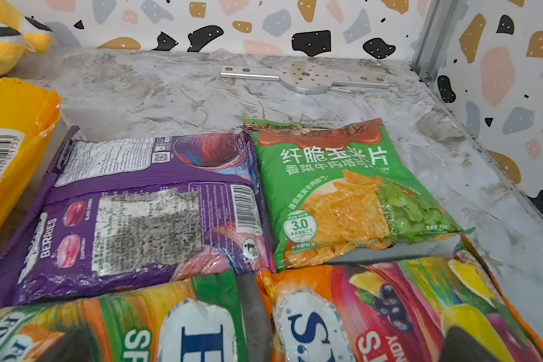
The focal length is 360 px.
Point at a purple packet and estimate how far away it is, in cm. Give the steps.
Position in the image: (147, 213)
Edge pixels: (24, 224), (261, 195)
Apparent size = sqrt((261 - 24)^2 + (224 - 195)^2) = 239 px
Real size: about 14.2 cm
Depth = focal length * real size / apparent size = 360 * 14.2 / 239 = 21.4 cm
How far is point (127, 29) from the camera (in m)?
0.470
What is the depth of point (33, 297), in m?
0.182
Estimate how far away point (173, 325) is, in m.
0.163
